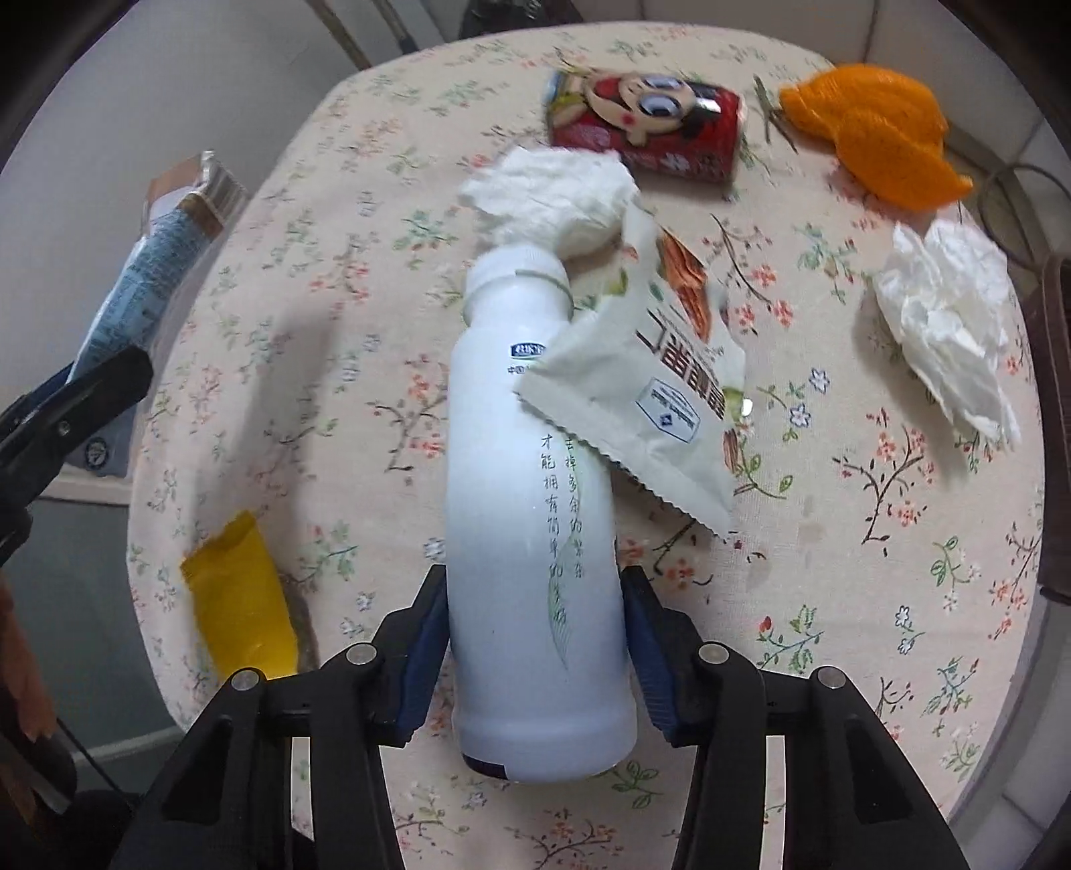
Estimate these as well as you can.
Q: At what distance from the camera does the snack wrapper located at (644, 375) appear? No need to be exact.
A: 11 cm.
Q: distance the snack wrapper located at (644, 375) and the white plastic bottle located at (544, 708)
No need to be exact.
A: 9 cm.
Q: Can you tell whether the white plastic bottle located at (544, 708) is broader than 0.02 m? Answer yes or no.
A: Yes.
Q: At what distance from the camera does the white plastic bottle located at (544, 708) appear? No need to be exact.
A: 8 cm.
